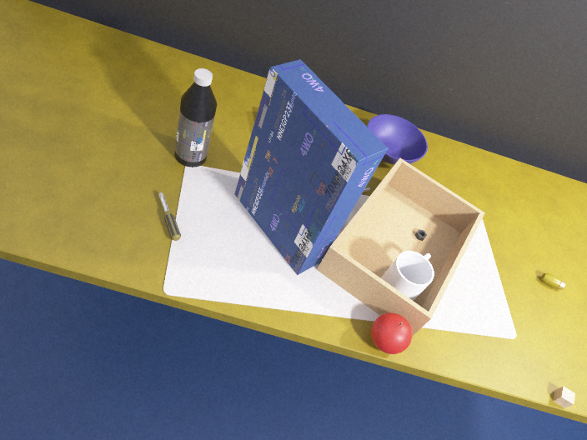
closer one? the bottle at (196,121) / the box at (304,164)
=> the box
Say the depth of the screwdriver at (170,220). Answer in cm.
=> 87.2 centimeters
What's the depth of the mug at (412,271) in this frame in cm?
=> 92.3 centimeters
